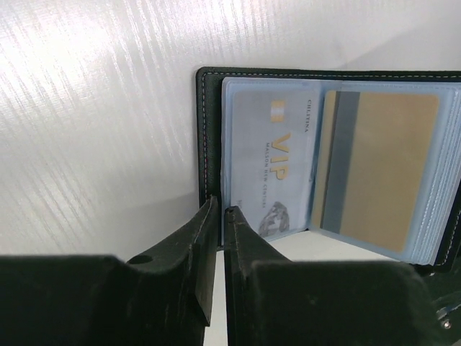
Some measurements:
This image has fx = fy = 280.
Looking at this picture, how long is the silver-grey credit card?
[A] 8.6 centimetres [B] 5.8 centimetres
A
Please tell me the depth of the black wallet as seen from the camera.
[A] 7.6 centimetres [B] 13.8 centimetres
B
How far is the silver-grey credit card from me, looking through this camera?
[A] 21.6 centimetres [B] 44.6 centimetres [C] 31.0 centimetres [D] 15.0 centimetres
D
